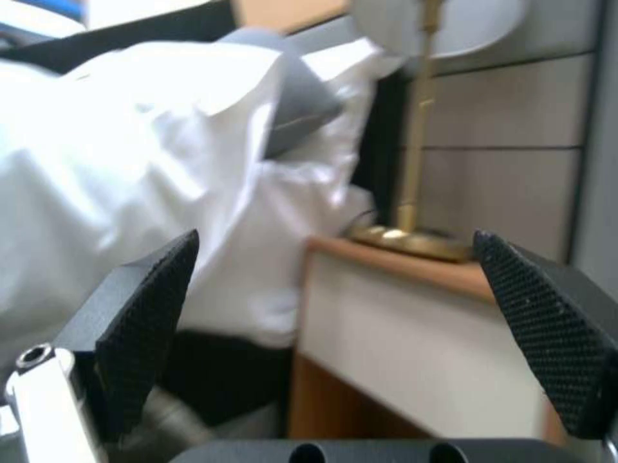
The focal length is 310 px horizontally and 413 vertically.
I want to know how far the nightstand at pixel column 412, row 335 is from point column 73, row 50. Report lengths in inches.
18.7 in
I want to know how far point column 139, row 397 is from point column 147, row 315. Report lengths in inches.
0.6 in
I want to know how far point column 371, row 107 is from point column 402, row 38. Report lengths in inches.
5.1 in
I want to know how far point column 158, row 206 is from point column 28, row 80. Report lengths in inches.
5.2 in
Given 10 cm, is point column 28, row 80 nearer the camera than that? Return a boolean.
false
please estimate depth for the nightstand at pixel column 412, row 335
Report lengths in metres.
0.401 m
